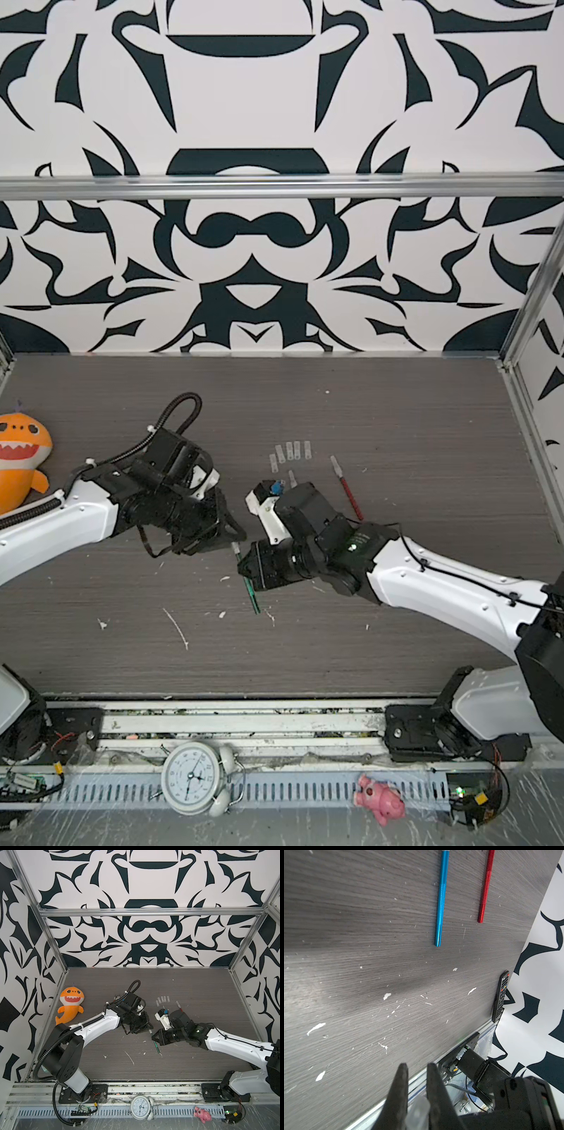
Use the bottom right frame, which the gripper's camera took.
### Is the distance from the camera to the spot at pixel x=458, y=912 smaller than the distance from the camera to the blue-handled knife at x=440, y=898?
No

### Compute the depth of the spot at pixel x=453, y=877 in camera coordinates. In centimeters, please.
18.1 cm

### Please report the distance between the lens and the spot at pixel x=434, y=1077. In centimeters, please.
8.2 cm

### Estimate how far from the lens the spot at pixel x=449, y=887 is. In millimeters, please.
182 mm

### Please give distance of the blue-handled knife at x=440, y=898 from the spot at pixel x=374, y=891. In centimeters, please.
8.1 cm

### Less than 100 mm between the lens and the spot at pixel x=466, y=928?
No

